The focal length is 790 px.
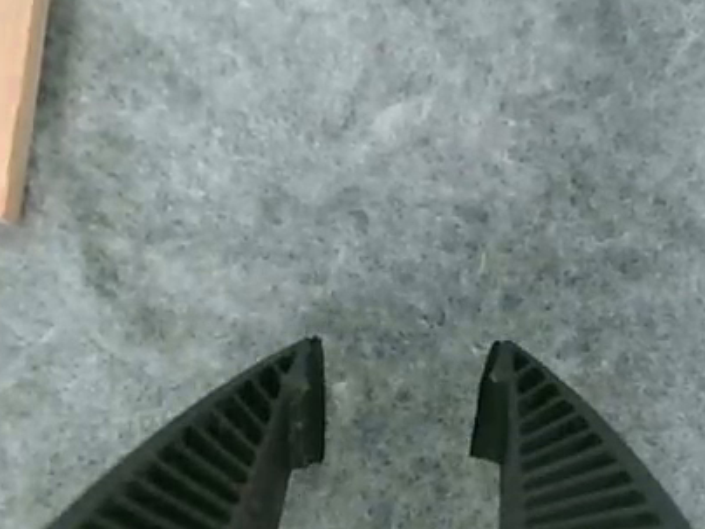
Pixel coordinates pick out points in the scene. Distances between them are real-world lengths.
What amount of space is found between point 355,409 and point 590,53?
7.9cm

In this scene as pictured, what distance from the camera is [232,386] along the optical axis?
110 mm

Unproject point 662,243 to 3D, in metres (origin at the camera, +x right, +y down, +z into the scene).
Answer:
(0.058, -0.004, 0.147)

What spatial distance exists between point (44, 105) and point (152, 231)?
1.08 inches

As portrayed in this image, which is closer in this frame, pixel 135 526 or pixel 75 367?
pixel 135 526

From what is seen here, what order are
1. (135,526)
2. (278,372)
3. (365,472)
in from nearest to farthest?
(135,526) → (278,372) → (365,472)

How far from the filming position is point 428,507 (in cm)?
13.6

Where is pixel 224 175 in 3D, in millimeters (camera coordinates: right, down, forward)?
(-22, -15, 135)

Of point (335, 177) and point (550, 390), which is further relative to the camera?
point (335, 177)

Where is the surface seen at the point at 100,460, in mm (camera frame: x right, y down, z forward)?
(-40, 31, 127)

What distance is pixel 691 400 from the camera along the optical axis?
0.146 meters

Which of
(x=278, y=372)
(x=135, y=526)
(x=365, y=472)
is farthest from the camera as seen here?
(x=365, y=472)

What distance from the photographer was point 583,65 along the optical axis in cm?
14.7

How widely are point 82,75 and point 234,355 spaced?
5.3 cm

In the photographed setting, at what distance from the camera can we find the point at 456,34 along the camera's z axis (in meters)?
0.144

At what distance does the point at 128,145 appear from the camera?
133mm

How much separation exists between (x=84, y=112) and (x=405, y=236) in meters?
0.058

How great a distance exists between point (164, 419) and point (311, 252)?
0.119 ft

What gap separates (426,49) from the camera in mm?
142

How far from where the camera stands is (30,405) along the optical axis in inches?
4.98

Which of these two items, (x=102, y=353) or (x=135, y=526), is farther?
(x=102, y=353)

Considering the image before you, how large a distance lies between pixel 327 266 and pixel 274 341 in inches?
0.61

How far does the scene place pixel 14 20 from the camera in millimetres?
123
